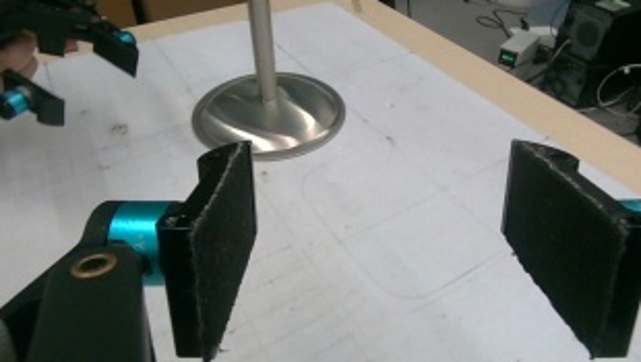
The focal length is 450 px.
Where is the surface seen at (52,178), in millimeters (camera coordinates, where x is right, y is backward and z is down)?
(-220, -376, -2)

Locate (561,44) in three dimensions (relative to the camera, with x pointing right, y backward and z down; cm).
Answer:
(87.6, -157.3, -49.6)

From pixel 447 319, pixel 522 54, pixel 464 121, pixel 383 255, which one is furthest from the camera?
pixel 522 54

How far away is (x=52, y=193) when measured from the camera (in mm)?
364

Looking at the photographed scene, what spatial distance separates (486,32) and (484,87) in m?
1.885

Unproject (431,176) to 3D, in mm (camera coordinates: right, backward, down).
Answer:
(92, -372, -4)

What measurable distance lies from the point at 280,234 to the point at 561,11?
260.1 centimetres

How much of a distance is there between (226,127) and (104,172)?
0.109 meters

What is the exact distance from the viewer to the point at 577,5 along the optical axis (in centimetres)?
147.7

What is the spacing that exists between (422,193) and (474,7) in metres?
2.371

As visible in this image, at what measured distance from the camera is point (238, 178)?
0.295ft

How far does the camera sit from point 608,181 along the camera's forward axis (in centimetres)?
36.6

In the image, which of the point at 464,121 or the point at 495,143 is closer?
the point at 495,143

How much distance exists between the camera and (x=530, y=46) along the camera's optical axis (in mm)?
1681

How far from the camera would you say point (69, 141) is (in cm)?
41.3

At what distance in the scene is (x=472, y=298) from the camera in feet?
0.943

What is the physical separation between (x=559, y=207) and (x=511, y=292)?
234mm

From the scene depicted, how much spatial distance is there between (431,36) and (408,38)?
3.4cm

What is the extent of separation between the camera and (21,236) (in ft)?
1.085

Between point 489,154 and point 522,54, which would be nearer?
point 489,154

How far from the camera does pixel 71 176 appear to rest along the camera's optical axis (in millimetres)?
377

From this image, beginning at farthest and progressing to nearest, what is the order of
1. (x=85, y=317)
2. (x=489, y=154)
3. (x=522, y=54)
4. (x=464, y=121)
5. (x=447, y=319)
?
(x=522, y=54), (x=464, y=121), (x=489, y=154), (x=447, y=319), (x=85, y=317)

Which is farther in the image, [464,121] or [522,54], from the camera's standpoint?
[522,54]
